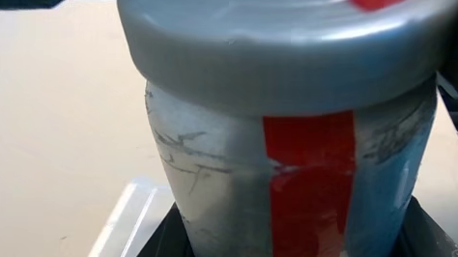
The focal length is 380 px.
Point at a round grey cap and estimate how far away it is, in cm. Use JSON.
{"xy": [245, 30], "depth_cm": 4.6}
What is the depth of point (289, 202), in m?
0.060
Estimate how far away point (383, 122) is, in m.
0.055
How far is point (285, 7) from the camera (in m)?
0.049
